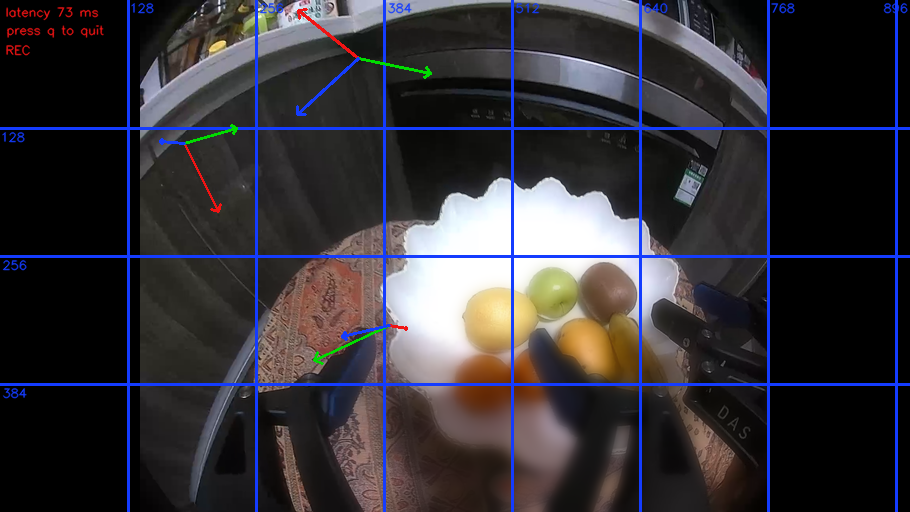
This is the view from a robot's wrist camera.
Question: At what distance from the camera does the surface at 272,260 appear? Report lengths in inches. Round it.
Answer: 13in

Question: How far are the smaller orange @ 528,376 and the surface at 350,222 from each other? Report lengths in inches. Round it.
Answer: 18in

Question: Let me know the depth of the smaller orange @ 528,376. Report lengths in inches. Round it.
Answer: 6in

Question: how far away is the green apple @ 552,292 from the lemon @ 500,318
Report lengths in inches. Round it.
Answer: 2in

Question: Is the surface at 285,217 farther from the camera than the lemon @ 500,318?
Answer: yes

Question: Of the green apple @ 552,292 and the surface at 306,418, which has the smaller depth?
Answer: the surface at 306,418

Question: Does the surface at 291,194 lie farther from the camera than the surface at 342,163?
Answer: no

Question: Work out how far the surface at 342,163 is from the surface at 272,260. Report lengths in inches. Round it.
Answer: 9in

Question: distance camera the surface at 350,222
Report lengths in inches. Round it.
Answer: 19in

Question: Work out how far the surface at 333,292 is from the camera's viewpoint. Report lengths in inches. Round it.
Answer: 11in

